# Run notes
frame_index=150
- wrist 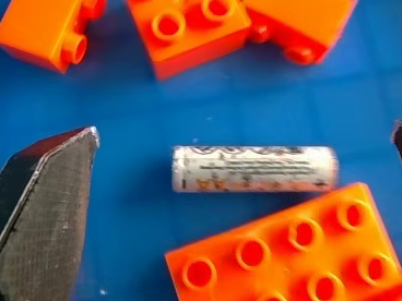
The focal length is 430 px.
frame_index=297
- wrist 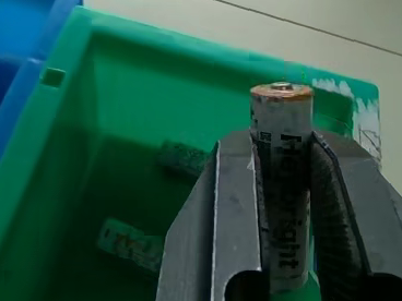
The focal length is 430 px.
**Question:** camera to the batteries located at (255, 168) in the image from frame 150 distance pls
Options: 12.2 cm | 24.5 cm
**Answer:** 12.2 cm

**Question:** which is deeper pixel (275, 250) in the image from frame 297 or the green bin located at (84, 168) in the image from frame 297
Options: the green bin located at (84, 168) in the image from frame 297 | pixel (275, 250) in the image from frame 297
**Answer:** the green bin located at (84, 168) in the image from frame 297

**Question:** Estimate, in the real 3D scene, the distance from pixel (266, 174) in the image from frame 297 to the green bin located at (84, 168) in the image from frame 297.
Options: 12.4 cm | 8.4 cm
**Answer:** 12.4 cm

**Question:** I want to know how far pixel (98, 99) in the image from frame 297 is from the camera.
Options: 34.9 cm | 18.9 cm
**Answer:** 18.9 cm

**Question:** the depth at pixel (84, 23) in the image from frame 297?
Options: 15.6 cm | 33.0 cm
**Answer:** 15.6 cm

